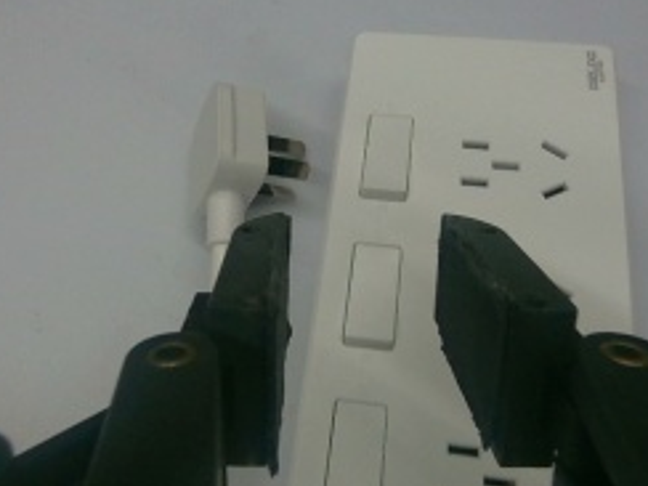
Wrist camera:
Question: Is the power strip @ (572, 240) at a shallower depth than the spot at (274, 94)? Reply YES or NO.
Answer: YES

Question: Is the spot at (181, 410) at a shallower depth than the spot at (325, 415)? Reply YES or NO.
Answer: YES

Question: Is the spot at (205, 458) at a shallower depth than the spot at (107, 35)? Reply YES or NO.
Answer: YES

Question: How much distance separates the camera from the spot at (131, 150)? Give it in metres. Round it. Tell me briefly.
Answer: Roughly 0.21 m from the viewpoint.

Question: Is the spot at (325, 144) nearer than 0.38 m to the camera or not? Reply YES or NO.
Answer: YES

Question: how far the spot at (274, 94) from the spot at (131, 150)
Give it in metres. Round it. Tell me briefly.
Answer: Close to 0.06 m.

